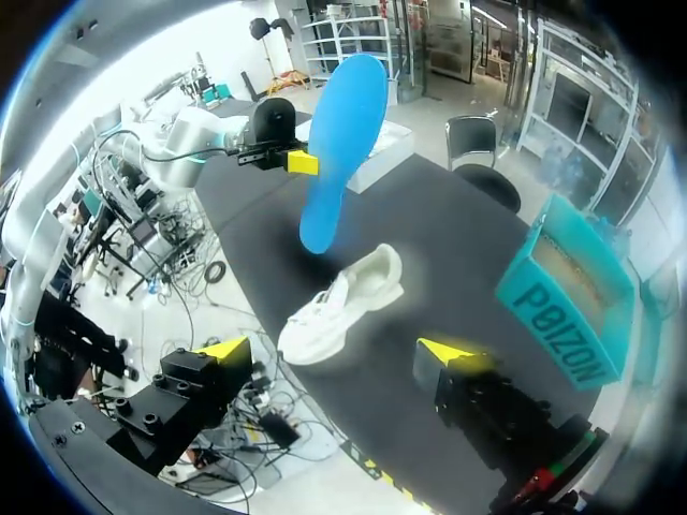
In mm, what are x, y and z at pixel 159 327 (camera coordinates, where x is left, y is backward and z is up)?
(1435, -1368, -547)

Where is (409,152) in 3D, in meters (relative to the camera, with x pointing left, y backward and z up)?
(-0.248, -0.682, 0.365)

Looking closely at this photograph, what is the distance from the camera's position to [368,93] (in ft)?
0.500

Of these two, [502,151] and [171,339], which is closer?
[171,339]

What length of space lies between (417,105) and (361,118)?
3.422m

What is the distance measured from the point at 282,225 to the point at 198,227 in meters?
1.552

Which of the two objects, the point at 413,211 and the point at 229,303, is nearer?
the point at 413,211

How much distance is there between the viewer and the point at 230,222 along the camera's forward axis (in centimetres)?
66.7

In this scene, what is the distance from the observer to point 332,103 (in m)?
0.187

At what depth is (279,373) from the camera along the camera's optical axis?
39.97 inches

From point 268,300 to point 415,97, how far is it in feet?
12.198

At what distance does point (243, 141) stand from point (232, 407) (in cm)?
118.8

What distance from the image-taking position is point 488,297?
1.364ft

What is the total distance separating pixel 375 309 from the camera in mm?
452

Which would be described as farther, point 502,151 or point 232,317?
point 502,151

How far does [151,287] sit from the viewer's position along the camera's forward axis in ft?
5.105

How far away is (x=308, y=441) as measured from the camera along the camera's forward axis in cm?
82.6

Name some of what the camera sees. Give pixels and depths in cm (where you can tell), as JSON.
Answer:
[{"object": "insole", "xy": [341, 149], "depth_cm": 20.5}, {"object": "box", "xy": [568, 289]}, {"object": "shoe", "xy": [341, 303], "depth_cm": 34.9}]
